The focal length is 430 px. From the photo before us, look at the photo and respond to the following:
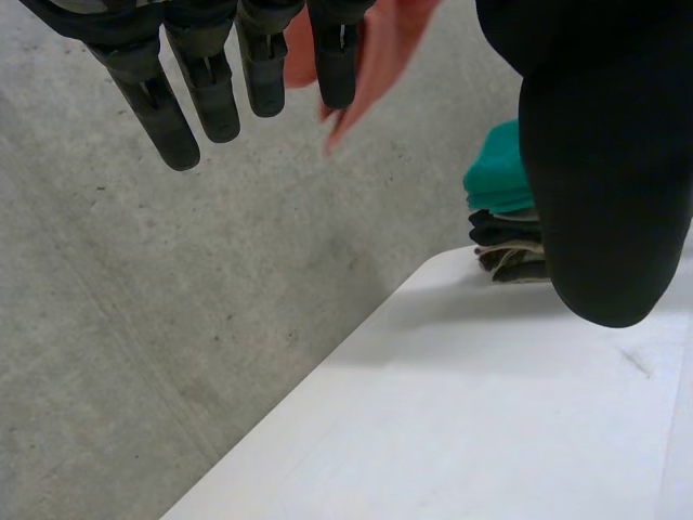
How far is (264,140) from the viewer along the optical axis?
783mm

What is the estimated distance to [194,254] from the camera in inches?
26.17

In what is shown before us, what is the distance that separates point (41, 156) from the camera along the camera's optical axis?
555mm

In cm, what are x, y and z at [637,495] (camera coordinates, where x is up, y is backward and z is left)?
(-15.9, -28.9, -19.8)

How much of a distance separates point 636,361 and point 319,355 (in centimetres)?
50.9

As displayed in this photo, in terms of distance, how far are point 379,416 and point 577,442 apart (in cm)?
23.4

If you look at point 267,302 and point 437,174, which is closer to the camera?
point 267,302

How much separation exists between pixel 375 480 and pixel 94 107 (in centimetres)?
61.7

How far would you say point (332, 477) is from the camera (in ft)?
1.51

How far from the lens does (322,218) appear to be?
840 millimetres

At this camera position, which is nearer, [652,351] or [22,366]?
[652,351]

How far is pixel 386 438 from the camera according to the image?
0.48 metres

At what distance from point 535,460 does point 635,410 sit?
9.3 centimetres

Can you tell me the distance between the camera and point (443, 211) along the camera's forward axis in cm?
110.1

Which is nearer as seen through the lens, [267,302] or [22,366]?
[22,366]

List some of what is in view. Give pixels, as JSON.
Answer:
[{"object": "towel", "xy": [373, 54]}]

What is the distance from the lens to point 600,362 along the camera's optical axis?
419mm

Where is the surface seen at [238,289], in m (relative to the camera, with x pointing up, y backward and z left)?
(-0.043, -0.704, 0.180)
